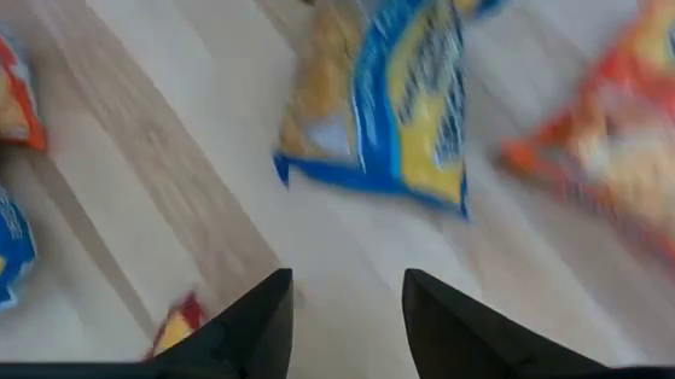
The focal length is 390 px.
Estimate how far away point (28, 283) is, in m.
0.267
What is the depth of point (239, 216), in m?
0.252
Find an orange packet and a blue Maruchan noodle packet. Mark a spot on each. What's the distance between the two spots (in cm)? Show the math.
Orange packet: at (610, 155), depth ≈ 19.1 cm
Blue Maruchan noodle packet: at (373, 118), depth ≈ 19.9 cm
Gap across the image ≈ 11.8 cm
Depth gap = 19.9 - 19.1 = 0.8 cm
Distance = √(gap across the image² + depth gap²) = √(11.8² + 0.8²) = 11.8 cm
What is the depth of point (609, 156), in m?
0.192
